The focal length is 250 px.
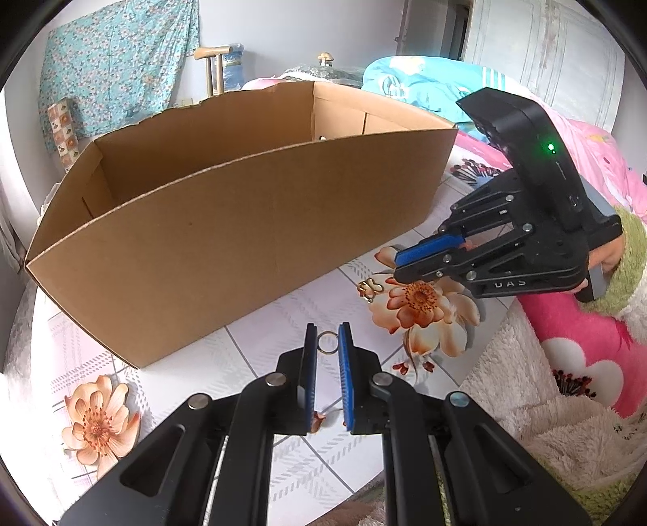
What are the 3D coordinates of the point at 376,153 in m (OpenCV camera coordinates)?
(0.030, -0.068, 0.129)

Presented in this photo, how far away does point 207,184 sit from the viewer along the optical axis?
0.084 meters

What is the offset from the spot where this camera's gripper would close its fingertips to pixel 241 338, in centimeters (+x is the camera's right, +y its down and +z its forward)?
(-5.5, 0.9, 2.7)

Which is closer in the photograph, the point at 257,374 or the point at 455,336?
the point at 257,374

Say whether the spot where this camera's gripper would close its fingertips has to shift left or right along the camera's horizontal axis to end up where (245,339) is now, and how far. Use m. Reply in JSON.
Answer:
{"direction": "left", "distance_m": 0.052}

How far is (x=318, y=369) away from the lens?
149 mm

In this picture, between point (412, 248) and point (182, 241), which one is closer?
point (182, 241)

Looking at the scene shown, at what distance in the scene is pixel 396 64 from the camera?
61.1 cm

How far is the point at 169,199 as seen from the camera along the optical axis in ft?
0.256

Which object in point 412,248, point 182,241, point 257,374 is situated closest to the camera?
point 182,241

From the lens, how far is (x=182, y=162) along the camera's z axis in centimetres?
24.4

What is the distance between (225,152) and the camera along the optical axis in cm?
27.3

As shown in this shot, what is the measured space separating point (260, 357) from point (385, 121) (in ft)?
0.816

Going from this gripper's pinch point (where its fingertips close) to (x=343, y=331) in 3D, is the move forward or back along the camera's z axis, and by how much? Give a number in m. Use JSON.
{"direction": "back", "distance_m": 0.021}

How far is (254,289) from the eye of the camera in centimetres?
15.3

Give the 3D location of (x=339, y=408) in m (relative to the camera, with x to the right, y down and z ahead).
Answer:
(0.009, 0.081, 0.133)

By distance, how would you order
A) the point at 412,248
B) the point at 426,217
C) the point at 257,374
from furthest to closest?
the point at 426,217
the point at 412,248
the point at 257,374

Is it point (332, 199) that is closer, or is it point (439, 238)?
point (332, 199)

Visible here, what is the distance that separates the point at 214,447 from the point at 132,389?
117mm

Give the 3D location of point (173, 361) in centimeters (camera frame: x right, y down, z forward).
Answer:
(-10.3, 6.1, 14.0)

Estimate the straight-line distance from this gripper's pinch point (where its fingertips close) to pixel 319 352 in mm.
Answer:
31

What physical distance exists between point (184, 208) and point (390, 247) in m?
0.180

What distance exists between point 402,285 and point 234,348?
13.6 cm

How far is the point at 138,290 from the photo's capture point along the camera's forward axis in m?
0.095

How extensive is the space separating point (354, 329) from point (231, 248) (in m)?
0.099

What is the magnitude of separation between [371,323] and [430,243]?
75mm

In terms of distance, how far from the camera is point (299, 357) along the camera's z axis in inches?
3.70
